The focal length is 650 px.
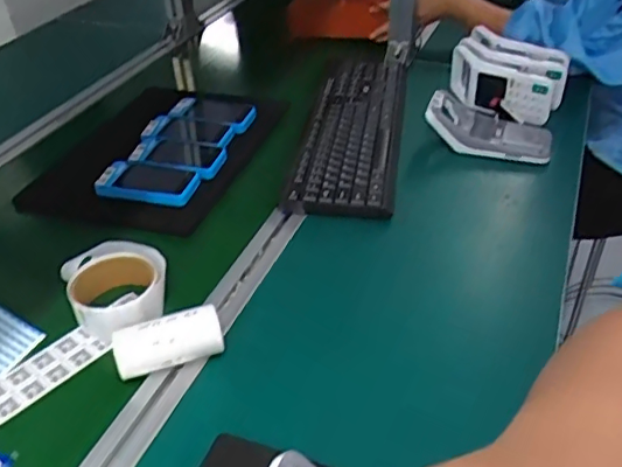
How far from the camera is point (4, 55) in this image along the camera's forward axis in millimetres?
1563

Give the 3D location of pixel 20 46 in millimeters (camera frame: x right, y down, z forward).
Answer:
(-694, -447, 1549)

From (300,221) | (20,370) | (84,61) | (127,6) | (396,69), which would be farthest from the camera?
(84,61)

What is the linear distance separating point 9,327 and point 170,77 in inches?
33.09

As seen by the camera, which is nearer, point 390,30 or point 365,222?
point 365,222

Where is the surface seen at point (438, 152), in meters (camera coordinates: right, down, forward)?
(0.171, -0.109, 0.874)

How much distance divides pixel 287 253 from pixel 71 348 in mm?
277

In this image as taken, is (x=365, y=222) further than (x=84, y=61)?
No

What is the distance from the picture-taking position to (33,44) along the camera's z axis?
152.7 cm

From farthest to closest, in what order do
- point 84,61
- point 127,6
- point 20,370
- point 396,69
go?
point 84,61 > point 127,6 > point 396,69 > point 20,370

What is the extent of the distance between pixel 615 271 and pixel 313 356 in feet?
2.50

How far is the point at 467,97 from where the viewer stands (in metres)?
1.04

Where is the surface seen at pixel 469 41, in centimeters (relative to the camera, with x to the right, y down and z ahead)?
(24.6, -29.8, 100.7)

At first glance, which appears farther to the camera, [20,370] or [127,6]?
[127,6]

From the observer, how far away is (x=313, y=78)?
1029 mm

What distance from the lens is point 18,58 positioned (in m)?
1.56

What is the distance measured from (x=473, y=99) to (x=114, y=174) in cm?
56.1

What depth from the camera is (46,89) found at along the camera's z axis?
61.25 inches

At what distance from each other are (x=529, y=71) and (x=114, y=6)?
858 mm

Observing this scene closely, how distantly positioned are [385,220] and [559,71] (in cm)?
41.5

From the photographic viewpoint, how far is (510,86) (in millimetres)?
914

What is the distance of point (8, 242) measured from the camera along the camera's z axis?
4.326ft

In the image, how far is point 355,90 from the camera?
1014 mm
